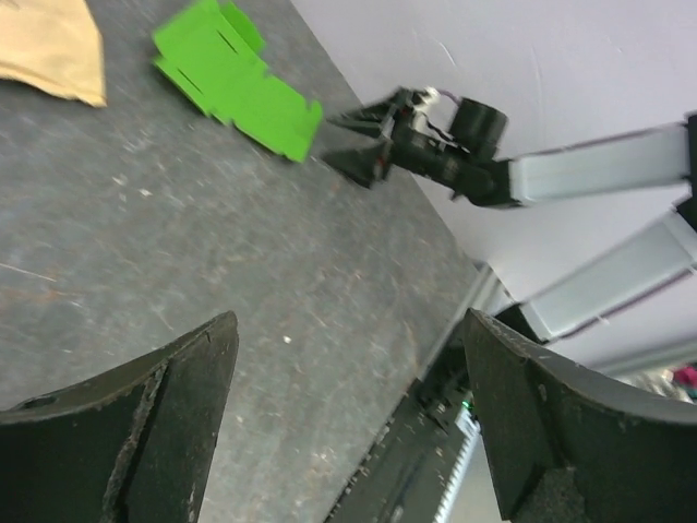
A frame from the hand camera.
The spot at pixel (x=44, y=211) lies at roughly 34.8 cm from the camera.
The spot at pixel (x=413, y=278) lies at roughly 66.1 cm from the camera.
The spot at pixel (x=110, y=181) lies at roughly 39.7 cm from the camera.
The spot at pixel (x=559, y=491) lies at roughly 7.7 cm from the camera.
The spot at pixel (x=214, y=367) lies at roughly 12.0 cm from the camera.
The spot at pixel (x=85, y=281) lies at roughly 34.6 cm from the camera.
